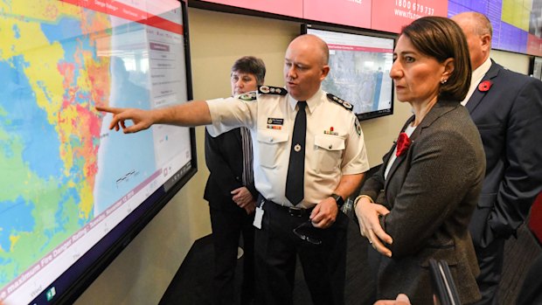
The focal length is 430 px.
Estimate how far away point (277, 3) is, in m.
2.721
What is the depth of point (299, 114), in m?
1.616
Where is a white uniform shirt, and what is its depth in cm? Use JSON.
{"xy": [277, 135], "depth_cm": 159.3}
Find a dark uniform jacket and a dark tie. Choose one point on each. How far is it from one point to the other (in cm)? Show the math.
Dark uniform jacket: pixel (225, 169), depth: about 187.8 cm
Dark tie: pixel (297, 157), depth: about 158.1 cm
Gap across the image: about 30.7 cm
Depth gap = 187.8 - 158.1 = 29.7 cm
Straight-line distance = sqrt(gap across the image^2 + depth gap^2) = sqrt(30.7^2 + 29.7^2) = 42.7 cm
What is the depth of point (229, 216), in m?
1.943
